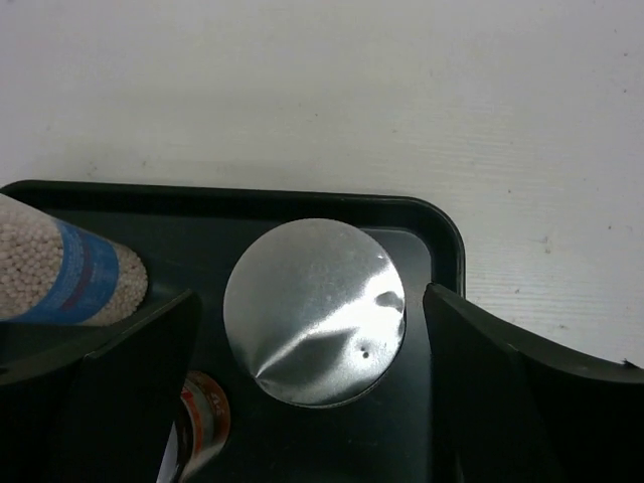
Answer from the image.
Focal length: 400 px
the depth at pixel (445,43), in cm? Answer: 31.4 cm, roughly.
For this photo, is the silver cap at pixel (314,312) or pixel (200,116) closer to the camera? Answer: Should be the silver cap at pixel (314,312).
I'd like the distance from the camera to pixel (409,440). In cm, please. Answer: The depth is 24.5 cm.
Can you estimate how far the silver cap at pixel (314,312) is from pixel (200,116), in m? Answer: Roughly 0.235 m in a straight line.
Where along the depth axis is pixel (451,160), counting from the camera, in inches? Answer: 11.4 in from the camera.
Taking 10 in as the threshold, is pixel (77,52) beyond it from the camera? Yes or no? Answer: yes
